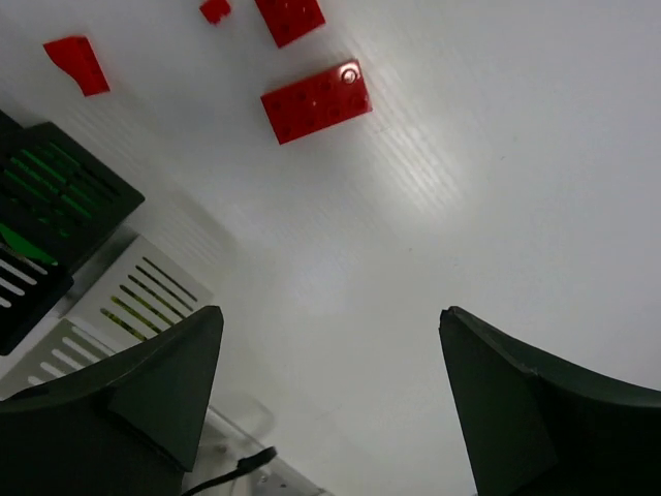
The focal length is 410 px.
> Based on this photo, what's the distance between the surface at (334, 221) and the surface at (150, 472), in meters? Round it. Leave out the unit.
0.23
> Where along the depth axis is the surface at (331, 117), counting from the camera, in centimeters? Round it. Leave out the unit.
25
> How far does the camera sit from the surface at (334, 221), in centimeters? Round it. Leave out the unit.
31
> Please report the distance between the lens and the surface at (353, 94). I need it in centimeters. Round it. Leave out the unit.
25
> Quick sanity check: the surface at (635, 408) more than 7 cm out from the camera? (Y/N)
N
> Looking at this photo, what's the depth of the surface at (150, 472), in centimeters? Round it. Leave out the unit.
9
